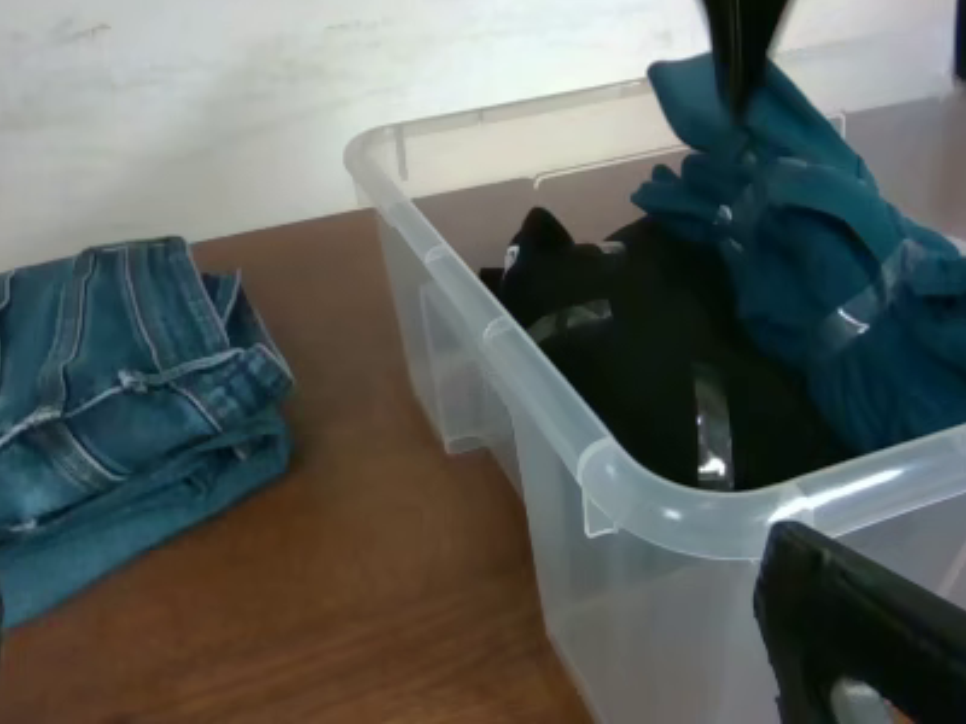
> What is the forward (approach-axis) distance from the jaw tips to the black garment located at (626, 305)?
22.8 centimetres
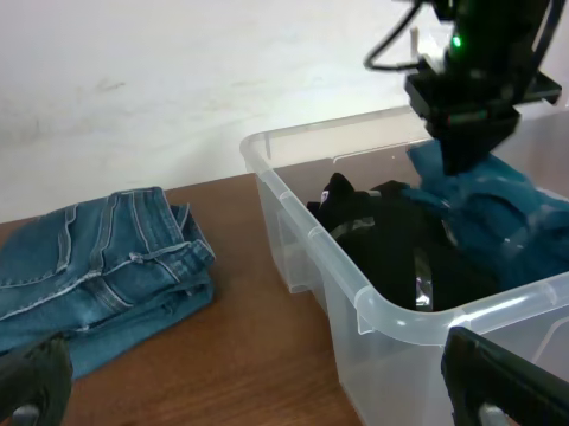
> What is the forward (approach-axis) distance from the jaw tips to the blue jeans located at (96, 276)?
18.7 centimetres
